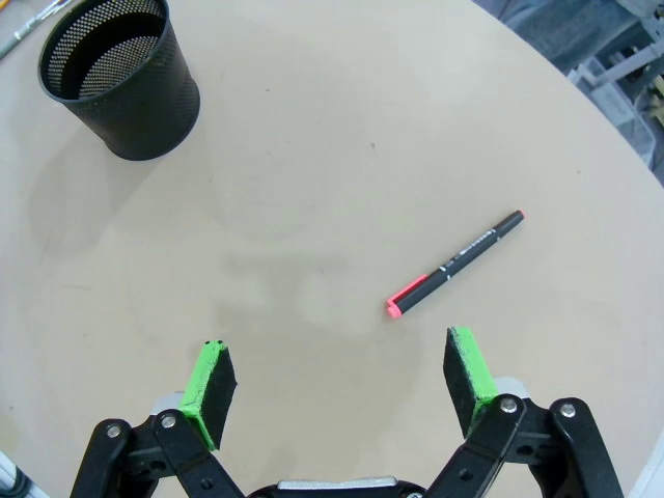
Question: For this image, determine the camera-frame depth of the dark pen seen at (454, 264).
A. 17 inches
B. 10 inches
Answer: B

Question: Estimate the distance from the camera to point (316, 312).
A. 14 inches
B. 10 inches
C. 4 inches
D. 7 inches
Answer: B

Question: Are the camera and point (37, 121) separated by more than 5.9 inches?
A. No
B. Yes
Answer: B

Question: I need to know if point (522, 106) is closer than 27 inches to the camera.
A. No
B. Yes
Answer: B

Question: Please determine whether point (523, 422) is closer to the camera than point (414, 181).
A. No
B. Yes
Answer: B

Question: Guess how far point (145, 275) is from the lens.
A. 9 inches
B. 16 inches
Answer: A

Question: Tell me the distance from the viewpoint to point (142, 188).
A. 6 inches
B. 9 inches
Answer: B

